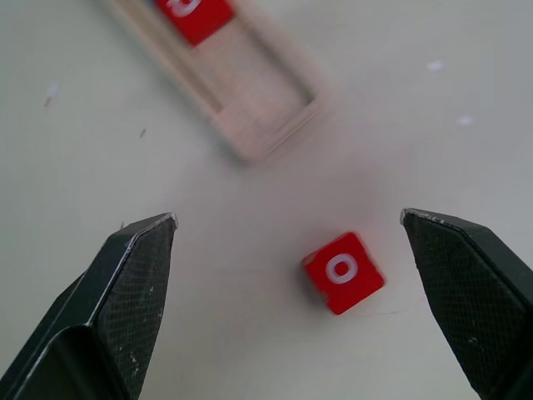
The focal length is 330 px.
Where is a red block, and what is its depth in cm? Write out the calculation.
Position in the image: (341, 270)
Edges: (326, 245), (360, 300)
Span in the image = √((360 − 326)² + (300 − 245)²) = 65 px
True span ≈ 3.0 cm
Distance from the camera = focal length × true span / span in the image = 330 × 3.0 / 65 = 15.2 cm
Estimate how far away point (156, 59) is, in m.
0.176
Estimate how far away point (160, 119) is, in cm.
17.4
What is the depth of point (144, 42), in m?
0.176
